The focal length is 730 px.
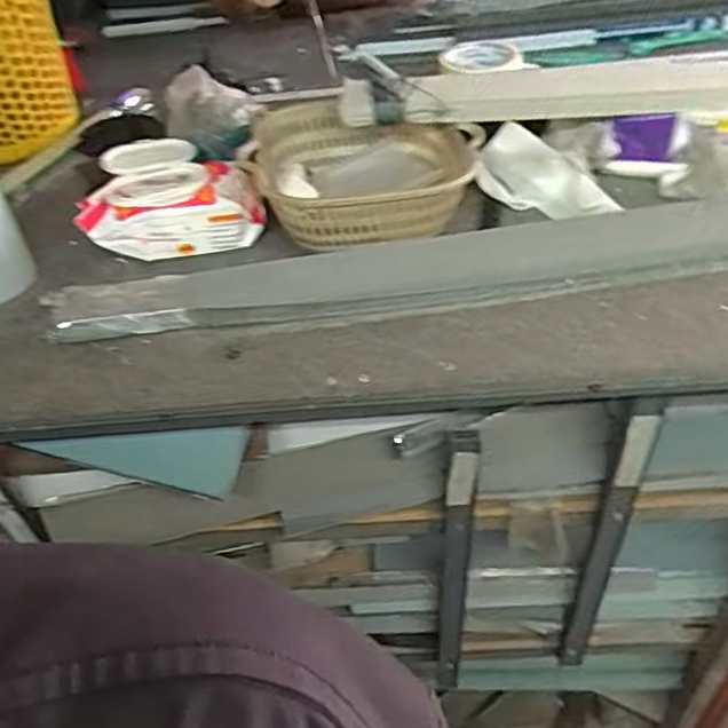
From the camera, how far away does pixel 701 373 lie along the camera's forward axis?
0.534 m

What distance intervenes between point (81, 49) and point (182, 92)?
45.2 centimetres

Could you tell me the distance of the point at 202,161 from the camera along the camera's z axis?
68.5 centimetres

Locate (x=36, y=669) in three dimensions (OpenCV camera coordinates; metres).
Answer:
(-0.071, 0.066, 0.157)

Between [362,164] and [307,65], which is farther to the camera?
[307,65]

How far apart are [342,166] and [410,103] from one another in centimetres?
9.2

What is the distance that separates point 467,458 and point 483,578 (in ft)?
0.824

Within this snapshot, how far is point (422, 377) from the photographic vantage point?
1.793 ft

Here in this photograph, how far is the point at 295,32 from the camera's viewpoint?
39.92 inches

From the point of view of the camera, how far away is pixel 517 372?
54.5 centimetres

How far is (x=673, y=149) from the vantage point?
693 millimetres

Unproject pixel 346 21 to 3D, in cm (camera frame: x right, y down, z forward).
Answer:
(-2.7, -52.2, 110.7)

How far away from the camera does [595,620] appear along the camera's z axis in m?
0.914

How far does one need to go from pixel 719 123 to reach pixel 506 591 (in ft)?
1.807

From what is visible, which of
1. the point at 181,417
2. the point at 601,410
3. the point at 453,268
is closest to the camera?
the point at 181,417

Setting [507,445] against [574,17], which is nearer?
[507,445]

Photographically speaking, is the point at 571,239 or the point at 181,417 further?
the point at 571,239

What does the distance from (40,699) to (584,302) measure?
20.53 inches

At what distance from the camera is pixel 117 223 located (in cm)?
64.2

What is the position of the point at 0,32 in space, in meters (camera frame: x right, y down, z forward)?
(-0.361, -0.329, 0.722)

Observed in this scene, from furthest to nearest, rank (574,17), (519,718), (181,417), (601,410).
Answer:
(519,718), (574,17), (601,410), (181,417)

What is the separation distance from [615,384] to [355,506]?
294 mm

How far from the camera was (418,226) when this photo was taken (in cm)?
62.2
